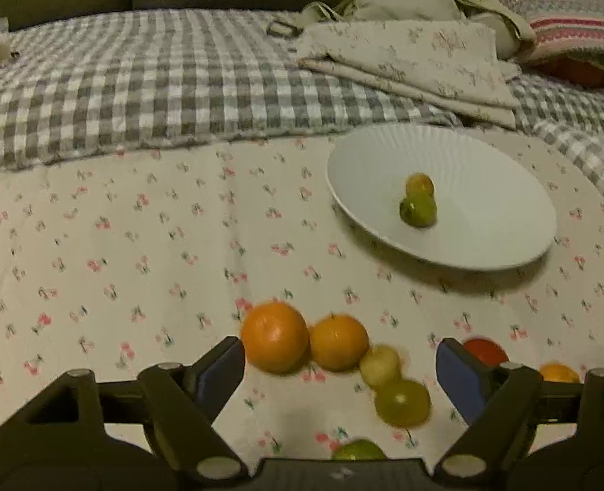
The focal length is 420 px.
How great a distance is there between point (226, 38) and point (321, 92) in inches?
8.65

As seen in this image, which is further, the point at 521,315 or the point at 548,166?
the point at 548,166

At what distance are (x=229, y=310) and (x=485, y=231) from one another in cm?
23.4

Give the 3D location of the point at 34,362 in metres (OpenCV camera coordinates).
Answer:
(-0.185, 0.078, 0.235)

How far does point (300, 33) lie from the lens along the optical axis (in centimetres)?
61.7

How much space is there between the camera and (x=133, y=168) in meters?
0.40

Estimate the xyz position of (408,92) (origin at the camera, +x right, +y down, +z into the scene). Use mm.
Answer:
(129, -190, 483)

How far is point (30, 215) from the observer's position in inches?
13.44

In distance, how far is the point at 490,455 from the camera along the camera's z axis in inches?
2.39

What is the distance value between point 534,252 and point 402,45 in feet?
1.42

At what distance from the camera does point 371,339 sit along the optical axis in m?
0.27

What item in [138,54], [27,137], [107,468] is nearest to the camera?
[107,468]

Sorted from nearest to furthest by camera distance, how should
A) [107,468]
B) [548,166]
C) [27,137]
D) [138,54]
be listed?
1. [107,468]
2. [27,137]
3. [548,166]
4. [138,54]

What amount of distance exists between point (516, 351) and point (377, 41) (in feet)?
1.69

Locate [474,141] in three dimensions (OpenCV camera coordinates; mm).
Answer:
(183, -113, 412)

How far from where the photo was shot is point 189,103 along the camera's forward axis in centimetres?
42.6

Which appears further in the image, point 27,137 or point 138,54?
point 138,54

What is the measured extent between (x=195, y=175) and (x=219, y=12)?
55.6 centimetres

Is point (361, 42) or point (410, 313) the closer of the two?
point (410, 313)

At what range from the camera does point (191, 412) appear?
0.261ft

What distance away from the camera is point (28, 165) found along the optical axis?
38.6 centimetres

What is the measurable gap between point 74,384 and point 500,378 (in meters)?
0.11

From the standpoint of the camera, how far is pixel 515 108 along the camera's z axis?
0.52 meters
